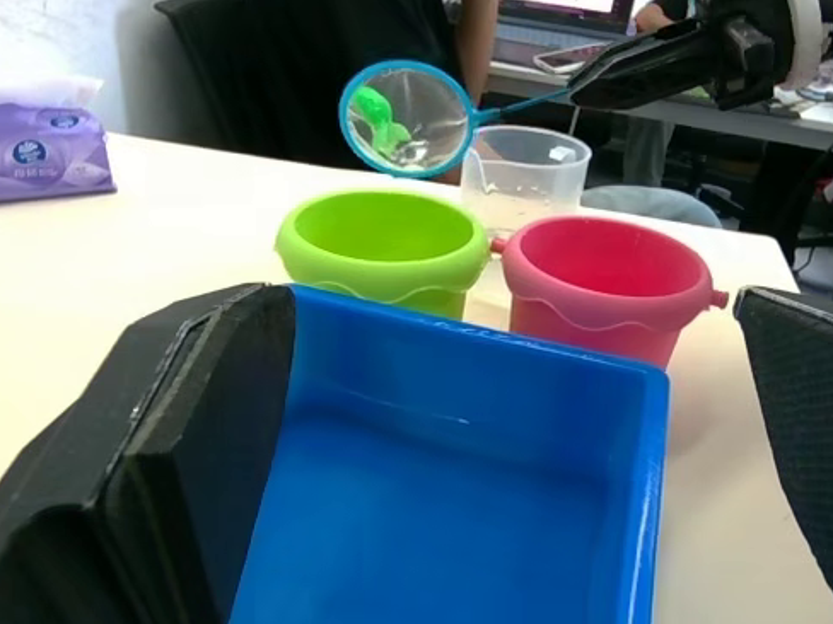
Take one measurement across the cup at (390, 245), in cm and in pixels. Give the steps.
Actual span ≈ 11.3 cm
Edges: (284, 221), (482, 267)
Span in the image = √((482 - 284)² + (267 - 221)²) = 203 px
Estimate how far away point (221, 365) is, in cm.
6.9
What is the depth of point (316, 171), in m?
0.742
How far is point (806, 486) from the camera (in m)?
0.081
